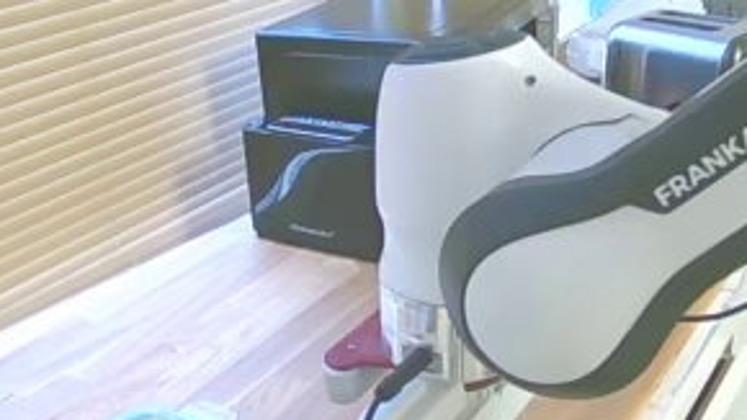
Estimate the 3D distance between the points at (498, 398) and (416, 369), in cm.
9.4
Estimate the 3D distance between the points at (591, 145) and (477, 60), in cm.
6.9
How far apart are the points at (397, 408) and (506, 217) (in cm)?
16.1
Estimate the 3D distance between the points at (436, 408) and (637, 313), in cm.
17.4
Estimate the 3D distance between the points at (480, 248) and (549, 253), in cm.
3.1
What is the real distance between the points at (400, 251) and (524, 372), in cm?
13.6
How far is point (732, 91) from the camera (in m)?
0.365
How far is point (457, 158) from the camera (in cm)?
49.6
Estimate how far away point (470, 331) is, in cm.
42.9
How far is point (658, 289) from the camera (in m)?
0.395
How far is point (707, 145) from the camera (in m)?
0.370
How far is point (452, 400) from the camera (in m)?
0.560
